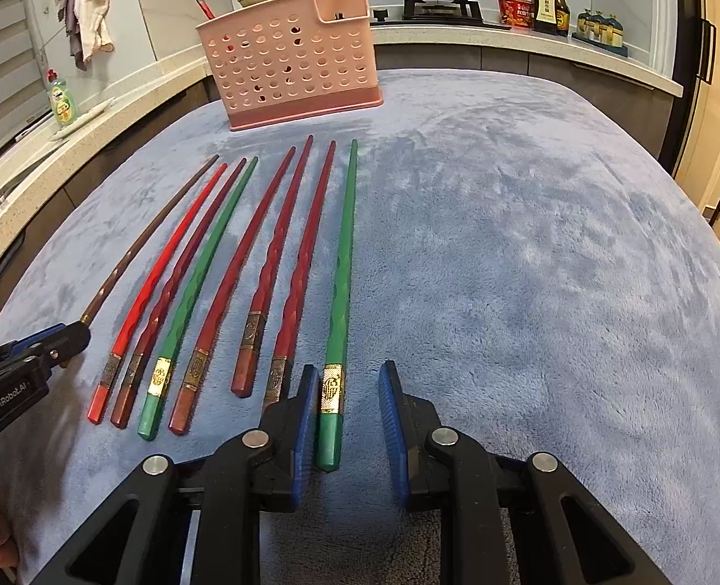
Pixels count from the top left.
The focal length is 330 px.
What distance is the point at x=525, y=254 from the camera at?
~0.15 metres
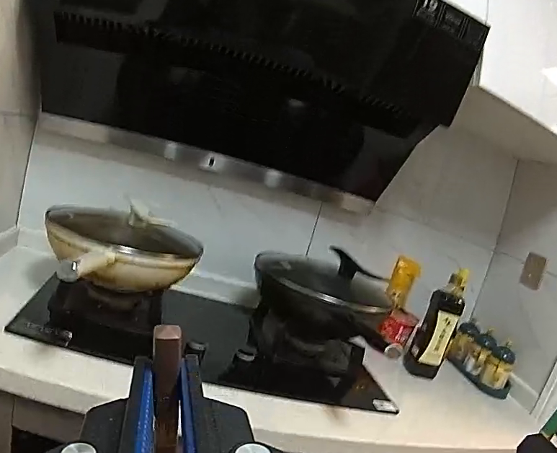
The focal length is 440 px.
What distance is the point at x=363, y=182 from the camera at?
~1.13 metres
